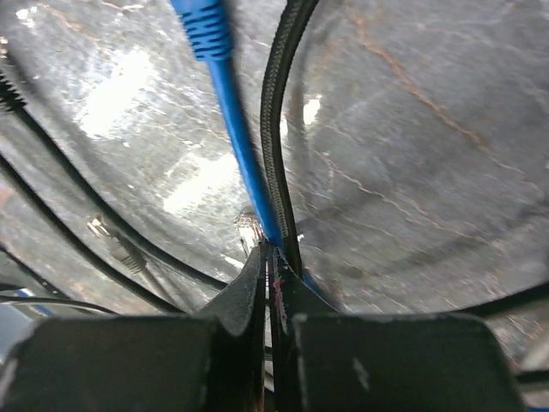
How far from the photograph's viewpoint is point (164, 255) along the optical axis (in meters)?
0.194

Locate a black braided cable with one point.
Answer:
(276, 103)

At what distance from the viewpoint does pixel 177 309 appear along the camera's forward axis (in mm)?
238

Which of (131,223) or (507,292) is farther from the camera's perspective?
(131,223)

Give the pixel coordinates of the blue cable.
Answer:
(236, 129)

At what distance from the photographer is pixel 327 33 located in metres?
0.093

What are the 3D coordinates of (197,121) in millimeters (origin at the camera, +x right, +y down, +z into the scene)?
(-29, -33, 128)

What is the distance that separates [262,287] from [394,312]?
90 mm

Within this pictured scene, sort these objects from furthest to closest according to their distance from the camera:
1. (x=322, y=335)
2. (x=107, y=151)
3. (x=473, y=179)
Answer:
(x=107, y=151) → (x=473, y=179) → (x=322, y=335)

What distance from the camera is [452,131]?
0.098 meters

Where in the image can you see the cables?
(271, 230)

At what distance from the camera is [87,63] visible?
0.129m

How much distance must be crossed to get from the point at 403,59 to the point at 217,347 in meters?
0.088

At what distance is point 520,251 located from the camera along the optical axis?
116mm

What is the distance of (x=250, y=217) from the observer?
14.9 cm

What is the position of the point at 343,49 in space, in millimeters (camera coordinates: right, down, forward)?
(20, -44, 94)

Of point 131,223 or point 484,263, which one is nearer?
point 484,263

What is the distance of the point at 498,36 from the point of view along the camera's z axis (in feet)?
0.264

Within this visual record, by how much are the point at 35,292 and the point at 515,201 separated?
385mm

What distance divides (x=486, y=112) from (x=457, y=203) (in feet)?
0.108
